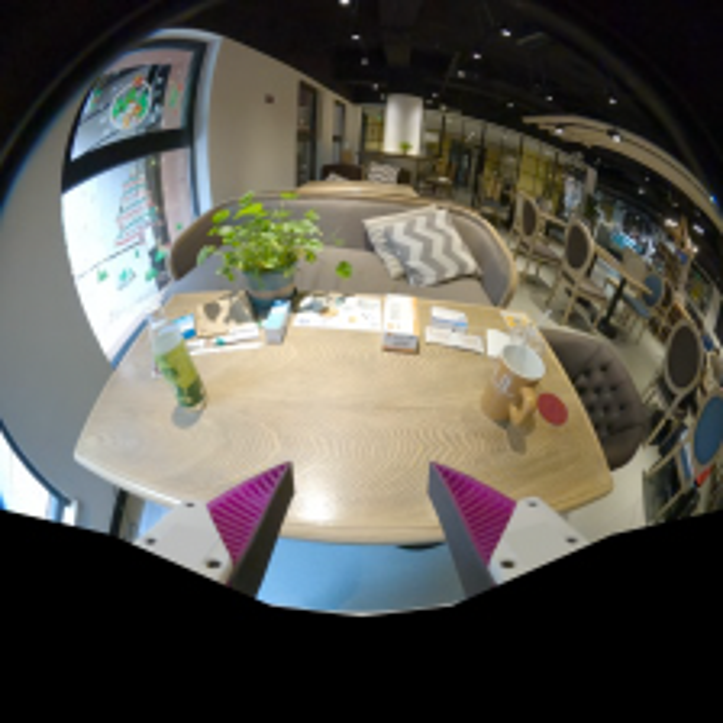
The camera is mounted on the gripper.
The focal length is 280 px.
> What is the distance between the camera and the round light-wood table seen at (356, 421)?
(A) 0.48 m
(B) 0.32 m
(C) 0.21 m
(A) 0.48 m
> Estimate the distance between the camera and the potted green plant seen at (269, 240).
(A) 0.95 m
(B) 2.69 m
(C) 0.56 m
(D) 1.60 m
(C) 0.56 m
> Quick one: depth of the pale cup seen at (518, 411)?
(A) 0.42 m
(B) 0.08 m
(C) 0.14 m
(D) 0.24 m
(A) 0.42 m
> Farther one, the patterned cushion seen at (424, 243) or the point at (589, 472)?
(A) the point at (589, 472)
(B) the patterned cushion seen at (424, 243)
(B) the patterned cushion seen at (424, 243)
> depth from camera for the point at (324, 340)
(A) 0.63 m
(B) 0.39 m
(A) 0.63 m
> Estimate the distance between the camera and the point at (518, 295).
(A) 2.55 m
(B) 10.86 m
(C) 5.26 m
(A) 2.55 m
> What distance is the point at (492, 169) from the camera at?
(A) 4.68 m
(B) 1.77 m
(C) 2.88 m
(A) 4.68 m
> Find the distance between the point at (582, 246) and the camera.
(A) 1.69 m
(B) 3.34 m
(A) 1.69 m
